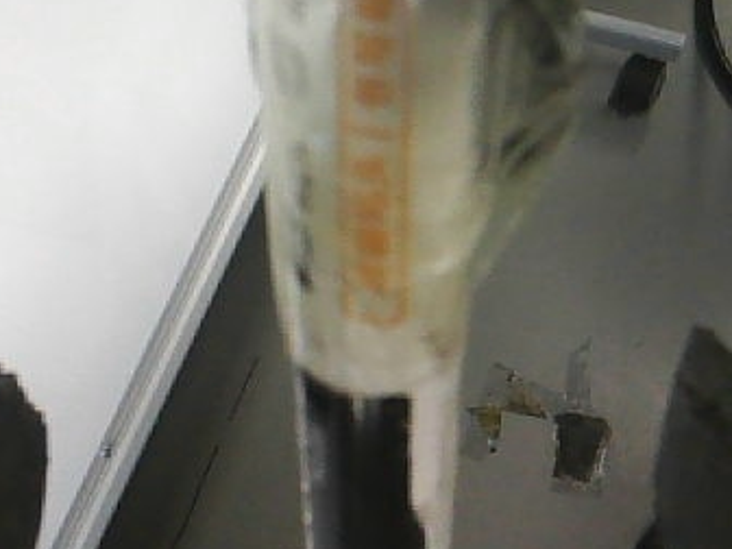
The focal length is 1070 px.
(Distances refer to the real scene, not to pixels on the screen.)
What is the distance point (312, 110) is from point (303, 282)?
0.051 ft

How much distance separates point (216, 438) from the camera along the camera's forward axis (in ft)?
3.666

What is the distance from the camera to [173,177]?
0.418 meters

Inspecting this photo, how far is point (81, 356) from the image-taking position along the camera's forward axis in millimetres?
395

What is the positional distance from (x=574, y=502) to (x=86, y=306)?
2.515 feet

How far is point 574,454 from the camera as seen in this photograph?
108.2 cm

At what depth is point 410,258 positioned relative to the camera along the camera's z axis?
0.077 metres

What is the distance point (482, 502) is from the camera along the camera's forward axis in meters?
1.074

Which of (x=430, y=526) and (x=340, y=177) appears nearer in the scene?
(x=340, y=177)

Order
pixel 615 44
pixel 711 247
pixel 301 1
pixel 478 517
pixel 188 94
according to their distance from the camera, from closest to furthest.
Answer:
pixel 301 1
pixel 188 94
pixel 478 517
pixel 711 247
pixel 615 44

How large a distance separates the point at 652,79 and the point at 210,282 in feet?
2.947

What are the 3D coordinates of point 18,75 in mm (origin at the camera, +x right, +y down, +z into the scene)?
(-120, -69, 363)

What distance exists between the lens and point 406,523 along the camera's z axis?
0.096m

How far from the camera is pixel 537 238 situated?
3.861 ft

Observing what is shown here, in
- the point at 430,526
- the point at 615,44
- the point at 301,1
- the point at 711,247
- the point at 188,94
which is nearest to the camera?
the point at 301,1

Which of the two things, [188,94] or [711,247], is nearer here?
[188,94]

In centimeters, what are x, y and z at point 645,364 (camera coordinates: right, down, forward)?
(28.7, 9.2, 111.0)

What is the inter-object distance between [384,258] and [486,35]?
0.018 meters

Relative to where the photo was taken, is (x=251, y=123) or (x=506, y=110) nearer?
(x=506, y=110)

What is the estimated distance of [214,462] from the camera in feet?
3.633

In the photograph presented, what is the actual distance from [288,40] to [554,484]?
1.046m

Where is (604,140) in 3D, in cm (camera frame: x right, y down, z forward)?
(27.2, -15.3, 121.7)
